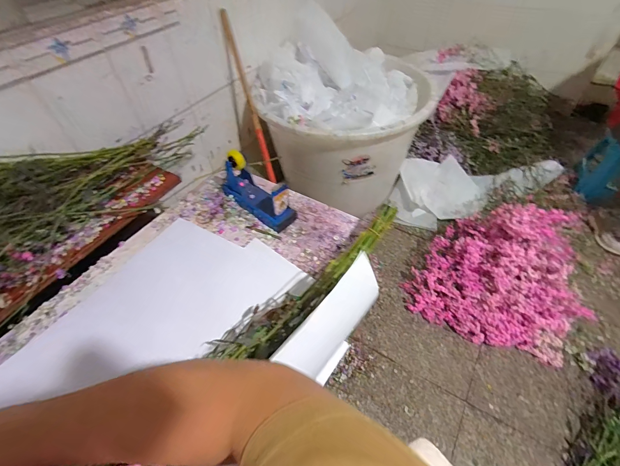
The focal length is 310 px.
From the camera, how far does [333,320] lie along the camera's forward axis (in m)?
0.402

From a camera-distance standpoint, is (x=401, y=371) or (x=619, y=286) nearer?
(x=401, y=371)

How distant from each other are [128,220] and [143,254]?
0.139 m

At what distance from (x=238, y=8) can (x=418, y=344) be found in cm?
142.3

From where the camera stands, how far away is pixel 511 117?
5.676 ft

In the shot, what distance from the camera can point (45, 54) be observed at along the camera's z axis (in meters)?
0.740

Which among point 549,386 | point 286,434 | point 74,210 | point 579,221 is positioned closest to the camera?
point 286,434

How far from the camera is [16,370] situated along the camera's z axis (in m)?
0.524

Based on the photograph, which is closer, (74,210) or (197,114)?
(74,210)

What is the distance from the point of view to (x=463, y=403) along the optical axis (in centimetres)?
101.6

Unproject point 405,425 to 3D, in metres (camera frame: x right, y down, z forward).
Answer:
(0.305, 0.613, 0.985)

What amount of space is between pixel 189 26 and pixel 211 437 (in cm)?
121.5

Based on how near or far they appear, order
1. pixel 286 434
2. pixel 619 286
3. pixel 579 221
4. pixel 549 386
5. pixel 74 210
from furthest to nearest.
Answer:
pixel 579 221, pixel 619 286, pixel 549 386, pixel 74 210, pixel 286 434

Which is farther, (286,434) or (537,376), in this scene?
(537,376)

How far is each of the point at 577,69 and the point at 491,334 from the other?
1983 mm

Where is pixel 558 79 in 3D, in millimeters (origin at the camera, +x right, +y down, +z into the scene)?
(1680, -1035, 2087)

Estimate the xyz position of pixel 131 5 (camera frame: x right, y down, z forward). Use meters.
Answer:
(-0.509, -0.648, 0.882)

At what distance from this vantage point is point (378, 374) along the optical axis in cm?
107.4

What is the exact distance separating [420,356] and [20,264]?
3.811 ft

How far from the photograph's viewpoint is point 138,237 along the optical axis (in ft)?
2.303

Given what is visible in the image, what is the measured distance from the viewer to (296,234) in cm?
69.4

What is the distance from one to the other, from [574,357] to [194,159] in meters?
1.592

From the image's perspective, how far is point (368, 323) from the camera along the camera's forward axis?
47.68 inches
